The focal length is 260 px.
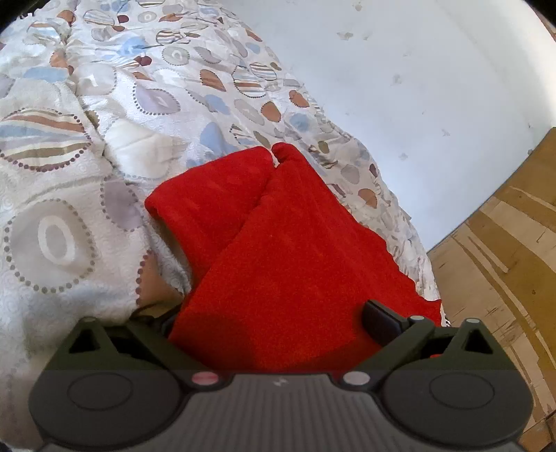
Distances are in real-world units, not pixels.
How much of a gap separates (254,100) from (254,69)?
7.67 inches

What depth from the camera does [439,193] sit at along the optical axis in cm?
135.8

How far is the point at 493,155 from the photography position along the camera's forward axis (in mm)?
1167

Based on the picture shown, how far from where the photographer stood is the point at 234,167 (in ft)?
0.630

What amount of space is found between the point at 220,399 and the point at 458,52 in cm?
187.1

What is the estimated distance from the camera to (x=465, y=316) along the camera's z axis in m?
0.905

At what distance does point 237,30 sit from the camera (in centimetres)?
54.3

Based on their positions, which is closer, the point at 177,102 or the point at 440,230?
the point at 177,102

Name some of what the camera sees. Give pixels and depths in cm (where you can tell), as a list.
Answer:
- patterned bedspread (104, 139): 14.9 cm
- white wall (417, 87): 115.1 cm
- red garment (278, 250)

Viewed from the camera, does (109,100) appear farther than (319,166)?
No

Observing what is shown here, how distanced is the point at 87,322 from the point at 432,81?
1715 mm

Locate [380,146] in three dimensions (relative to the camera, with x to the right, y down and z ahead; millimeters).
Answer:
(577, -537, 1343)

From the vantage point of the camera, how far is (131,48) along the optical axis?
275mm

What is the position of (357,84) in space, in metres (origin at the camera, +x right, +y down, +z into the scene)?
(0.434, -0.882, 1.229)

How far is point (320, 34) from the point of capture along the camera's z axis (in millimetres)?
1138

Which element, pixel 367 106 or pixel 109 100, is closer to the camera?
pixel 109 100

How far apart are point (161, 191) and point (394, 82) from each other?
153.7 centimetres

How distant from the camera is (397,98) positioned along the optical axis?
1.210 metres
